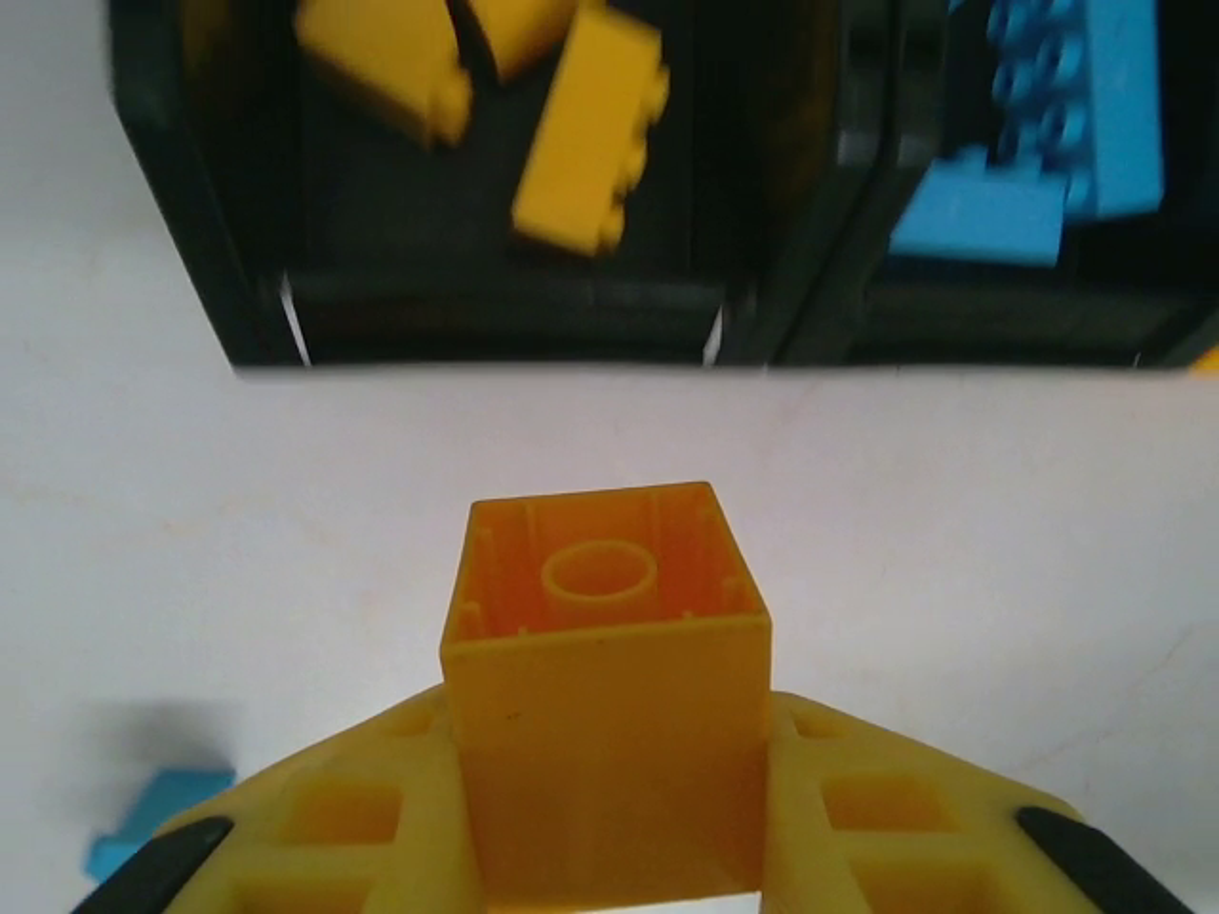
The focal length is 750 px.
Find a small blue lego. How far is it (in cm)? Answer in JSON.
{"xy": [972, 210], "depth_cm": 18.1}
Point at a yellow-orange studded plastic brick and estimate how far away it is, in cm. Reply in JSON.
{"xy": [612, 80], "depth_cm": 16.2}
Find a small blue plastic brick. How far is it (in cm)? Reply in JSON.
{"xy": [1077, 77], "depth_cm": 18.8}
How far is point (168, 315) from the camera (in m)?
0.181
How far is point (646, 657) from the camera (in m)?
0.072
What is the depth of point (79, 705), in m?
0.188
